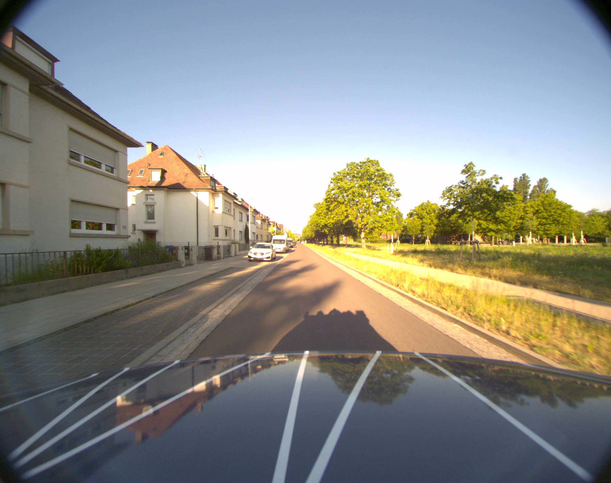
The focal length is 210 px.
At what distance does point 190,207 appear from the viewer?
2224 centimetres

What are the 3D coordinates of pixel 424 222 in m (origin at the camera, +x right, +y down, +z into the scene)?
(29.01, -5.11, 52.83)

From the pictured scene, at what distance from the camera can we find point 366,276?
9662 millimetres

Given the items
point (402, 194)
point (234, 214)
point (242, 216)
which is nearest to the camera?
point (402, 194)

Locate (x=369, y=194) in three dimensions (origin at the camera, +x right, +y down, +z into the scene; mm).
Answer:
(8356, -6571, 28681)

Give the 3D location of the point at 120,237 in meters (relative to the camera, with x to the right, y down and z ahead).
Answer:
(-9.89, -0.35, 11.40)

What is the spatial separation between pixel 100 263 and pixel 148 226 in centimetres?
1710

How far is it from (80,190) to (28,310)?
22.5ft

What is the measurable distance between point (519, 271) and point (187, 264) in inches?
683

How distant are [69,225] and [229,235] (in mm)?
17746

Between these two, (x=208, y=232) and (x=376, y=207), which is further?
(x=376, y=207)

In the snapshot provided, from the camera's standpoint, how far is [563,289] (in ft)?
19.7

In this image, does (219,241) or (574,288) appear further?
(219,241)

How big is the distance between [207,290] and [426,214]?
190 feet

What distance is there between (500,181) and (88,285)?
1663 cm

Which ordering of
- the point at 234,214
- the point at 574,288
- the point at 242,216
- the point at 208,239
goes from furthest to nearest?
1. the point at 242,216
2. the point at 234,214
3. the point at 208,239
4. the point at 574,288

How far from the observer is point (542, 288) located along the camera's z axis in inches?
241

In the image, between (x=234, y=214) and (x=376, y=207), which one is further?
(x=234, y=214)

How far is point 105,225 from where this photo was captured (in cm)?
1072

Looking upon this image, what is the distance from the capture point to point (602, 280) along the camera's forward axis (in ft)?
24.5

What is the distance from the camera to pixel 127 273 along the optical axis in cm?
821

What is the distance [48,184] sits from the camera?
816 cm

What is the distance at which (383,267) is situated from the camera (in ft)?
38.8
